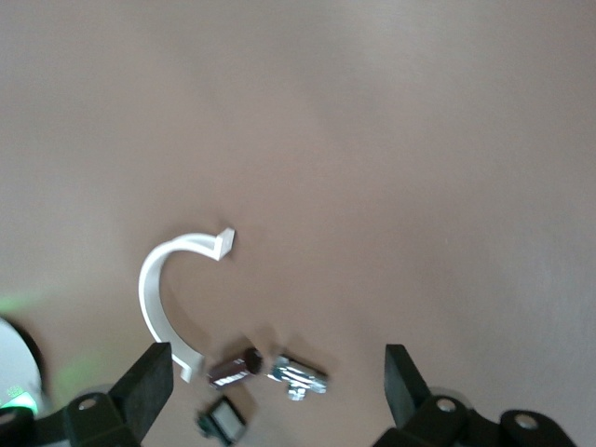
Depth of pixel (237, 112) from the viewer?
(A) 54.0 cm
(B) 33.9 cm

B

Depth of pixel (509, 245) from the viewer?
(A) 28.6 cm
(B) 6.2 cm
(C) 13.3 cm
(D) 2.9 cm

A

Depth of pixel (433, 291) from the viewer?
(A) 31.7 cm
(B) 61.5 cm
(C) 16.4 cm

A

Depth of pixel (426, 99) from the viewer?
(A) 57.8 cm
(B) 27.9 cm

B

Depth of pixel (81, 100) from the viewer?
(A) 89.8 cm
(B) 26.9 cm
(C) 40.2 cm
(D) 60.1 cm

C

